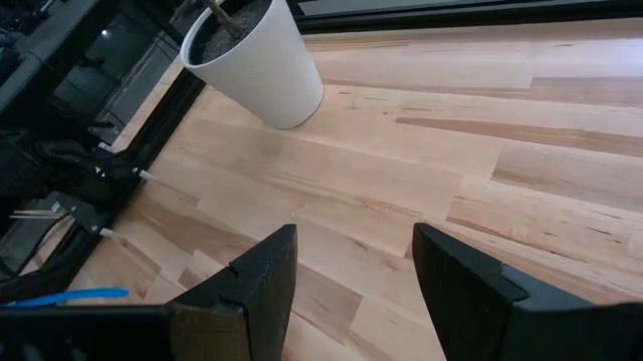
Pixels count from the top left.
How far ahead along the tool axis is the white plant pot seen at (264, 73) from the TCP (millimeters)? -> Approx. 268 millimeters
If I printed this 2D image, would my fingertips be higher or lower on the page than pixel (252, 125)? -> Lower
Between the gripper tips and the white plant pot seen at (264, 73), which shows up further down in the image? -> The gripper tips
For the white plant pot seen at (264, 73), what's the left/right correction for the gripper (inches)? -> Left by 3.0 inches
